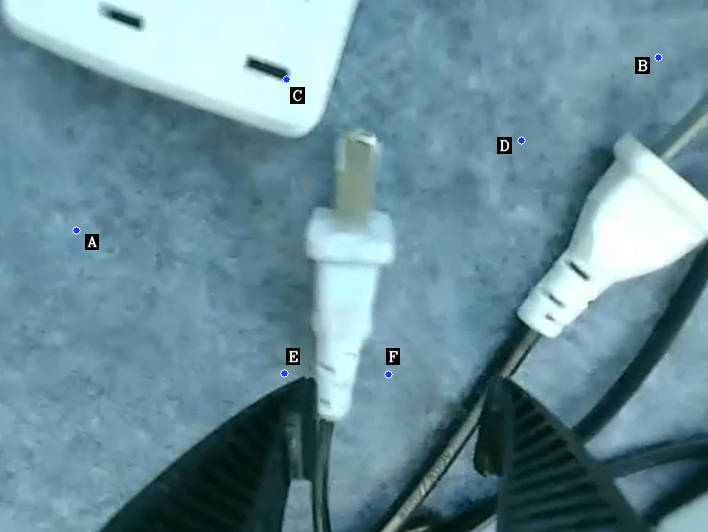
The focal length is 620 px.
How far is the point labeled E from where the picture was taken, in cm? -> Maybe 13.2 centimeters.
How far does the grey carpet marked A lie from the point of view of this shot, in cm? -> Maybe 12.2 centimeters.
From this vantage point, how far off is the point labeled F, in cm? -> It's roughly 13.2 centimeters from the lens.
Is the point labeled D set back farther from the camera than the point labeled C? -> yes
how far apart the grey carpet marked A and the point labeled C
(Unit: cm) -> 5.6 centimeters or so.
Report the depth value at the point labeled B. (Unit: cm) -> I'd estimate 10.9 centimeters.
